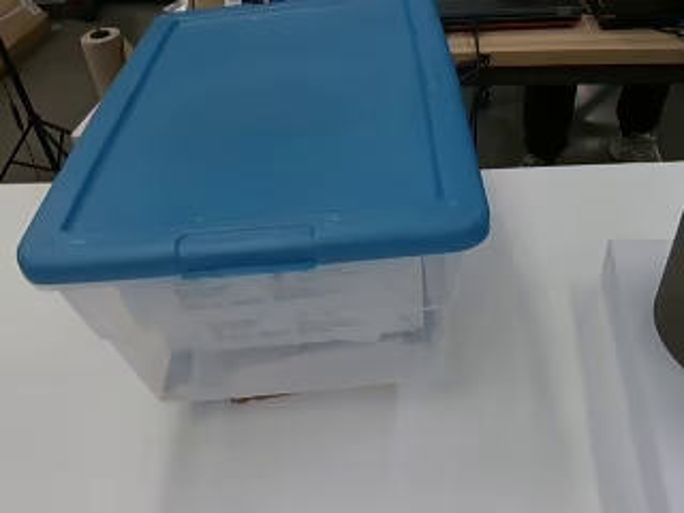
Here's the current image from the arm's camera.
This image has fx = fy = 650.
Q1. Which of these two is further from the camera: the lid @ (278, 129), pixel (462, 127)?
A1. lid @ (278, 129)

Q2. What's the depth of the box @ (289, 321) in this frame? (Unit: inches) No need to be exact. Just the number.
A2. 19

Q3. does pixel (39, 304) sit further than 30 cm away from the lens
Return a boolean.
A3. true

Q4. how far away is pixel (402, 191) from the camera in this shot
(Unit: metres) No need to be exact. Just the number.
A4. 0.44

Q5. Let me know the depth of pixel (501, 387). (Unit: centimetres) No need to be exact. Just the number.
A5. 56

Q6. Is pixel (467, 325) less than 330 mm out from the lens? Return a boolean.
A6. false

